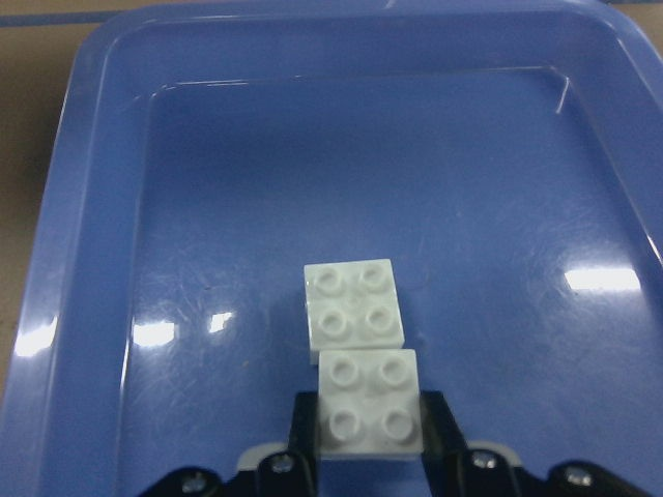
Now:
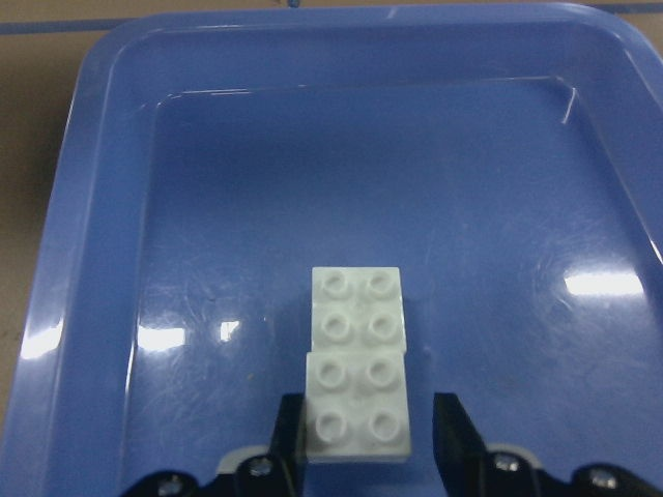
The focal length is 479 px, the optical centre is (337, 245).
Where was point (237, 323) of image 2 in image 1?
[233, 312]
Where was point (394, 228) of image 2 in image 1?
[388, 217]
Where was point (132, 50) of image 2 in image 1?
[125, 41]
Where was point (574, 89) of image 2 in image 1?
[567, 79]
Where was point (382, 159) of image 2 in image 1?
[376, 149]
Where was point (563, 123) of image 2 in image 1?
[556, 112]
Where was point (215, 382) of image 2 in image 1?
[211, 369]
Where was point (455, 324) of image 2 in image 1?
[449, 311]
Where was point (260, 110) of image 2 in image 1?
[254, 101]
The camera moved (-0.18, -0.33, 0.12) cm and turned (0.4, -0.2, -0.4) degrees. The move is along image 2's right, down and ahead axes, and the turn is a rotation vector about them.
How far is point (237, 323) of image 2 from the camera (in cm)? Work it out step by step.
Same point in image 1: (233, 312)
Lens distortion: small
Without the rotation = (233, 312) rotated by (-0.4, 0.2, 0.4) degrees = (234, 315)
Disparity in y = 315 - 323 = -8 px, too small to triangulate
Depth by eye ≈ 18.3 cm
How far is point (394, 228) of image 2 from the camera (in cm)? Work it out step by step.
Same point in image 1: (388, 217)
Lens distortion: small
Without the rotation = (388, 217) rotated by (-0.4, 0.2, 0.4) degrees = (390, 221)
Disparity in y = 221 - 228 = -7 px, too small to triangulate
Depth by eye ≈ 20.7 cm
